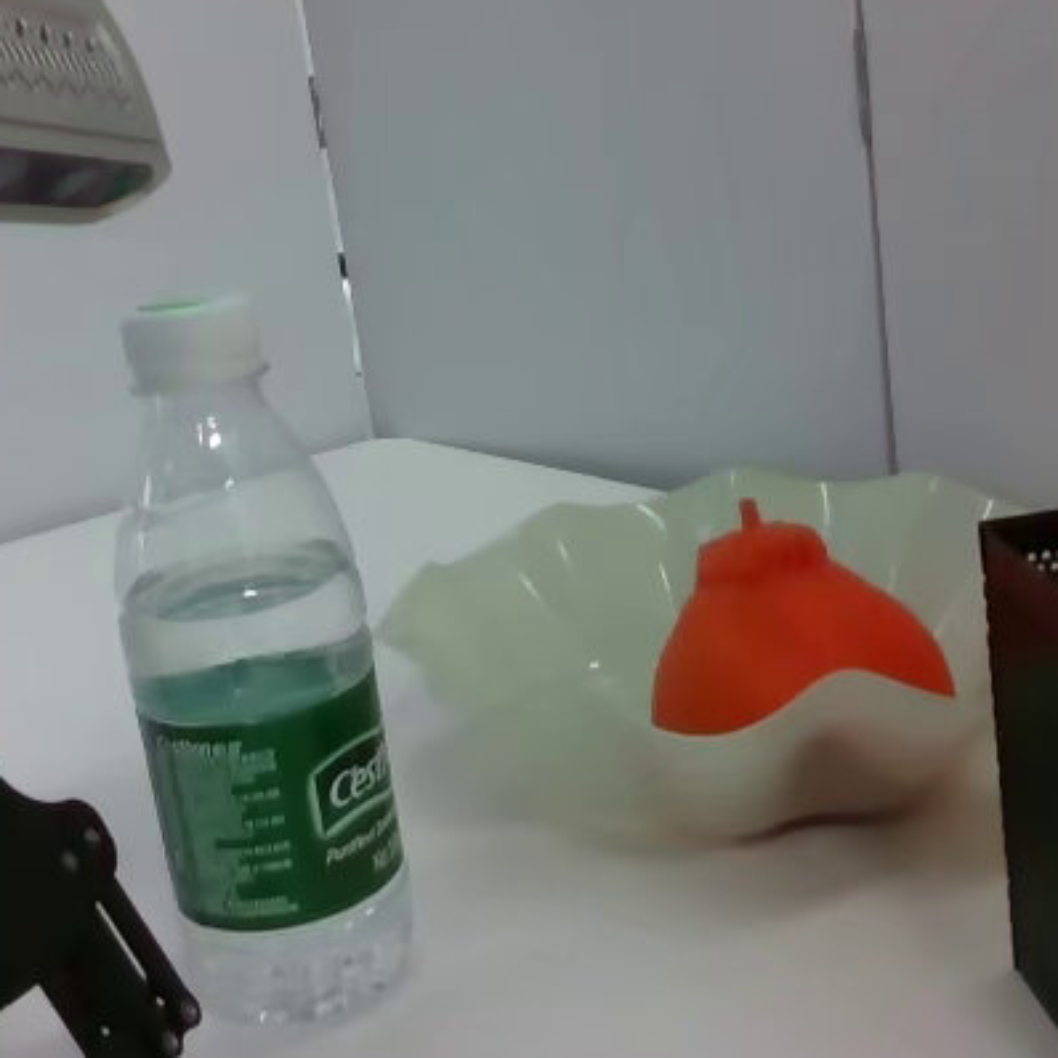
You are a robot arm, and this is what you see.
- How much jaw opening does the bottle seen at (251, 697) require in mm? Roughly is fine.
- 58 mm.
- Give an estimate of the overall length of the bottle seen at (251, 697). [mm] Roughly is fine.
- 176 mm.
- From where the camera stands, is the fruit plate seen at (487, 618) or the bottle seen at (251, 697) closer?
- The bottle.
